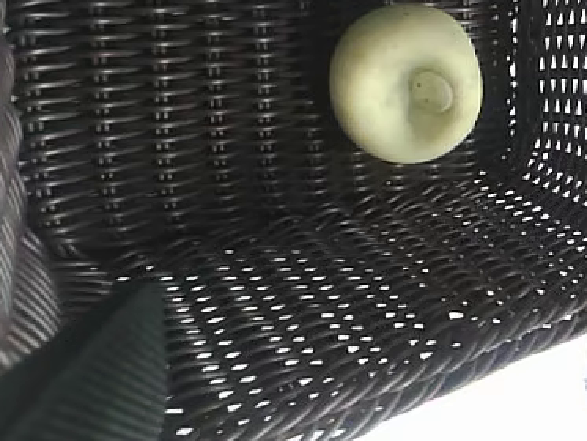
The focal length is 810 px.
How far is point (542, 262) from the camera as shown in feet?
1.08

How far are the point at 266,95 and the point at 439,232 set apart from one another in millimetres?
93

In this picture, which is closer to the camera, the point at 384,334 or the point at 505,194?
the point at 384,334

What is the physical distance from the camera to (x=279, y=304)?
286 millimetres

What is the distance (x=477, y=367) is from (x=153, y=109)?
0.478 feet

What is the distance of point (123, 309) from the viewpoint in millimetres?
103

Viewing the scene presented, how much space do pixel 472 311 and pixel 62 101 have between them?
0.16 metres

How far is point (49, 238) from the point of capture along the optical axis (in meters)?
0.29

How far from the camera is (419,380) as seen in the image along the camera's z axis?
259 millimetres

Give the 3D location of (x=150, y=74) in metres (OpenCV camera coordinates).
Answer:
(-0.051, -0.052, 0.295)

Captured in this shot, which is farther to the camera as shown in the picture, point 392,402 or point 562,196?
point 562,196

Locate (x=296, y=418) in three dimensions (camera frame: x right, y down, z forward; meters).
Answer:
(0.001, 0.055, 0.238)

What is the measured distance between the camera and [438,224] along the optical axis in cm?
34.9

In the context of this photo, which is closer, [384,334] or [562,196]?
[384,334]

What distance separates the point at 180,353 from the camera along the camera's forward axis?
0.26 metres

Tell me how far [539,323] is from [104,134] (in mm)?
169

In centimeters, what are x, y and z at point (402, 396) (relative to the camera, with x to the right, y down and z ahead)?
(3.4, 5.4, 25.6)

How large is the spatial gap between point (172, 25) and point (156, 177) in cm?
5.5

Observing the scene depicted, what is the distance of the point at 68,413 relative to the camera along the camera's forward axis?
83 millimetres

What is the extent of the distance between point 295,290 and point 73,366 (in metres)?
0.20

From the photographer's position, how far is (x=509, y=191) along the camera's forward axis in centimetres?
38.1
